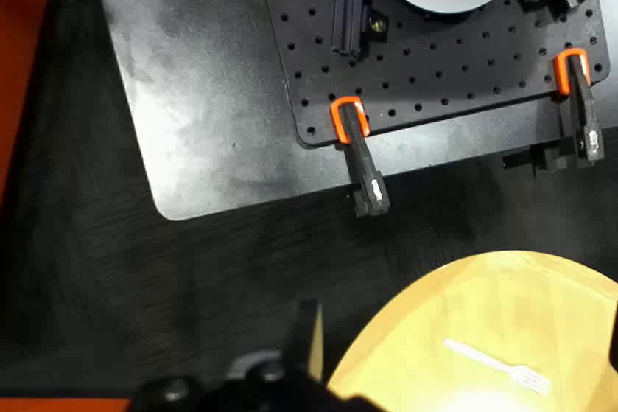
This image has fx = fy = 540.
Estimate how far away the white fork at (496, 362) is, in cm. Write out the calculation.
Actual size: about 16.4 cm
Opposite edges: (450, 339), (550, 389)
Apparent size = sqrt((550 - 450)^2 + (389 - 339)^2) = 112 px
Distance from the camera = focal length * actual size / apparent size = 540 * 16.4 / 112 = 79.1 cm
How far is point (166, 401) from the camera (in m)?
0.103
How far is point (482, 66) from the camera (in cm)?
49.2
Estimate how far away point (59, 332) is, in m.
1.196
